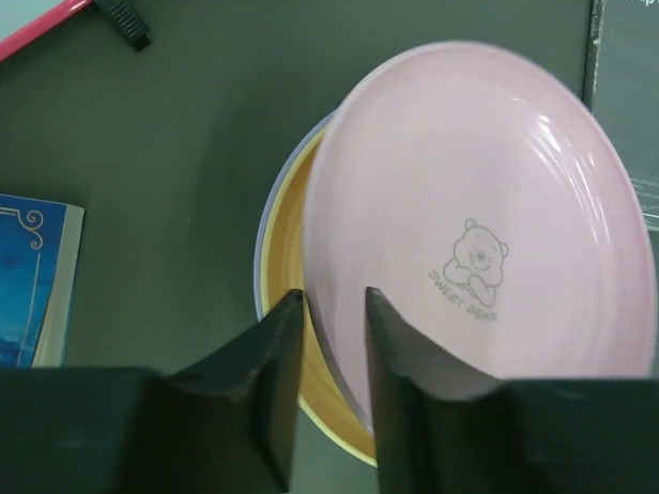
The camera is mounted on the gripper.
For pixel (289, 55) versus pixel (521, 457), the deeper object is pixel (289, 55).
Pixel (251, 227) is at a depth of 23.5 centimeters.
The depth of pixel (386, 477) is 8.9 centimeters.
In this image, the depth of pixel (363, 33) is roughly 25.0 centimeters.
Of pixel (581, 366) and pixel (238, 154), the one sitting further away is pixel (238, 154).
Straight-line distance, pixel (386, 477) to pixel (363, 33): 24.0 centimeters.
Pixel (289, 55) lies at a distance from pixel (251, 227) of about 10.2 centimeters.
